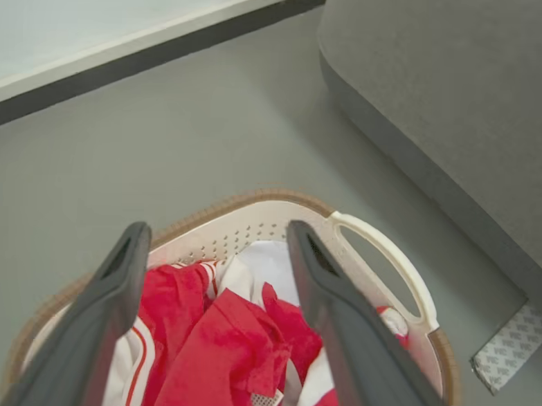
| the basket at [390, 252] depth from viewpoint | 279 millimeters |
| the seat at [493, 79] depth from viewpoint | 326 millimeters |
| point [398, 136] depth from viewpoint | 442 millimeters |
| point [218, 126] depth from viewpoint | 532 millimeters |
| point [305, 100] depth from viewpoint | 590 millimeters |
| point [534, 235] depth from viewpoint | 363 millimeters |
